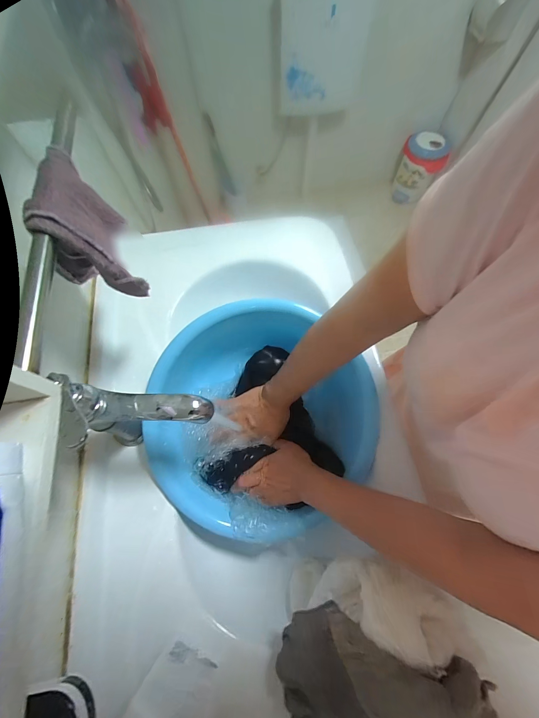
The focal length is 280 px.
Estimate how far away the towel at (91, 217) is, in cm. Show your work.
Opposite edges: (38, 168), (148, 296)
Actual size: about 18.1 cm
Size in the image = sqrt((148 - 38)^2 + (296 - 168)^2) = 169 px
Distance = focal length * actual size / size in the image = 280 * 18.1 / 169 = 30.0 cm
